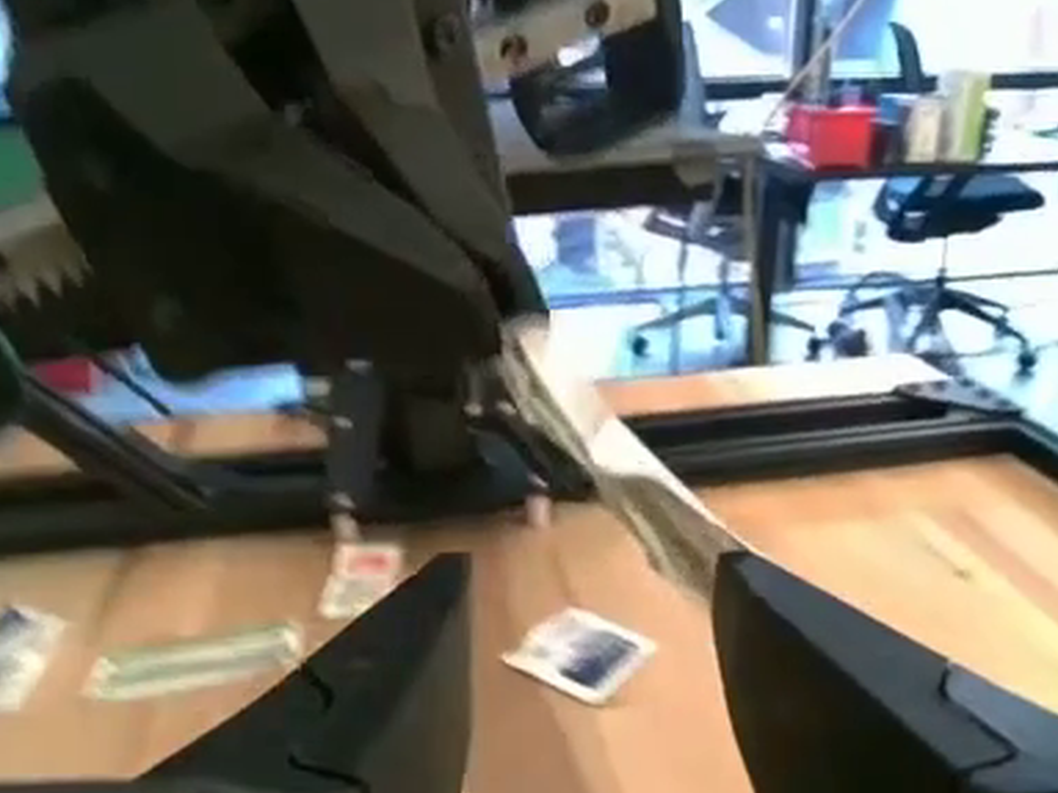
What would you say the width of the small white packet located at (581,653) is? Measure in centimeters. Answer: I'd put it at 5.0 centimeters.
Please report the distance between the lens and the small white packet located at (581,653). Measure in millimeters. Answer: I'd say 397 millimeters.
